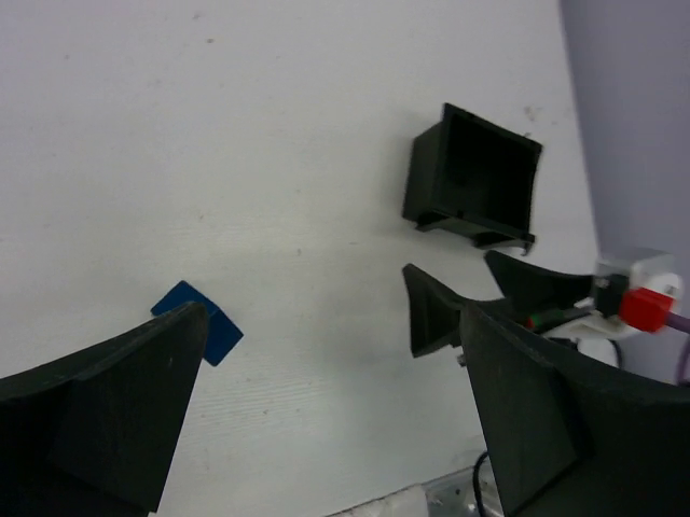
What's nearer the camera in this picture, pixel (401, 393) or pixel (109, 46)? pixel (109, 46)
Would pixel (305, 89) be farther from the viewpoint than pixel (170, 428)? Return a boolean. true
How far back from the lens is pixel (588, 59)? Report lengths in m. roughly 0.643m
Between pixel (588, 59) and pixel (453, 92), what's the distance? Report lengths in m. roughly 0.267m
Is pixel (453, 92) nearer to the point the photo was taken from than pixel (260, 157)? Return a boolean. false
